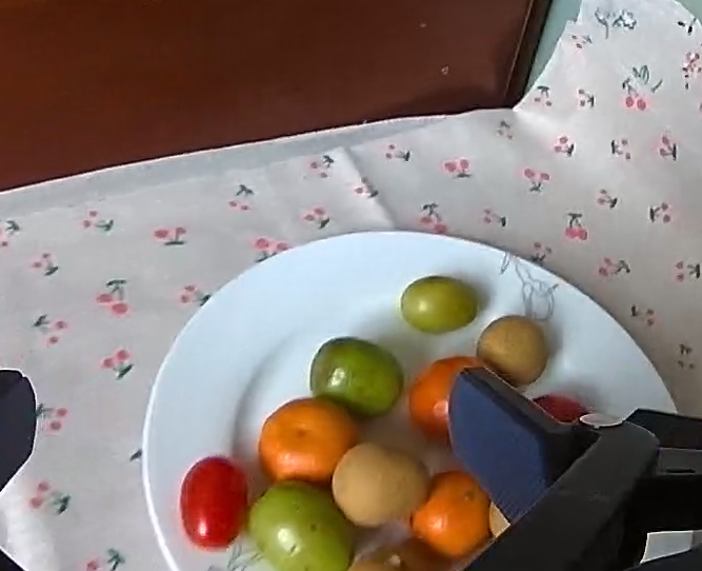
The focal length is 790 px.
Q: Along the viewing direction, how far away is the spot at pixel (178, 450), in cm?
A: 25.9 centimeters
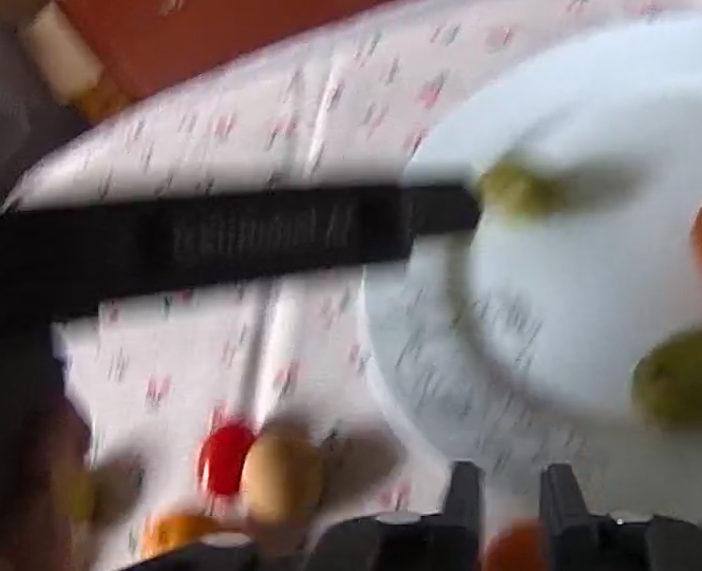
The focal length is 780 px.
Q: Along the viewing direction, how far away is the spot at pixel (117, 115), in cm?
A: 62.7 centimeters
